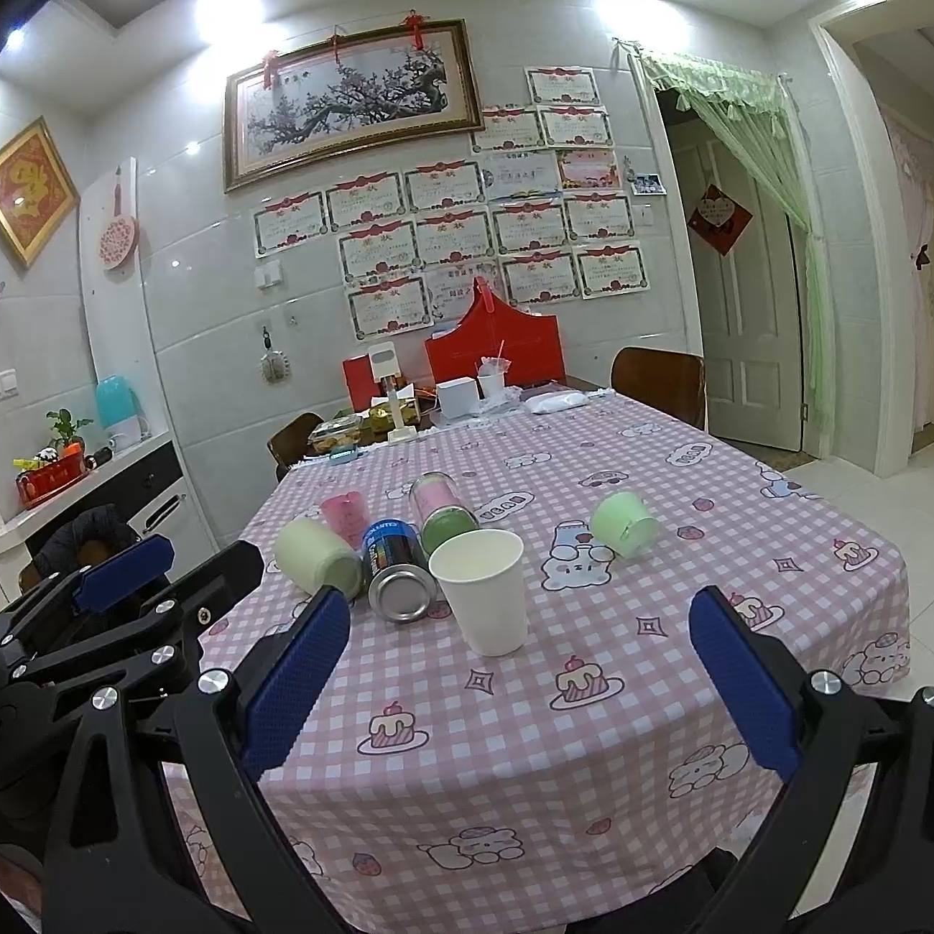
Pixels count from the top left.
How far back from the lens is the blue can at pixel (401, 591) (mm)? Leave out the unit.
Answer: 381
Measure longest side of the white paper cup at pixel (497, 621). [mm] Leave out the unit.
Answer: 104
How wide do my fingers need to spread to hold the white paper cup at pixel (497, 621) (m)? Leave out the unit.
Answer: 0.060
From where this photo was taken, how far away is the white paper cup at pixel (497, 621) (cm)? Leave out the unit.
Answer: 32.4
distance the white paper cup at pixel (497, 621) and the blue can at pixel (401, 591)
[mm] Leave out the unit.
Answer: 107
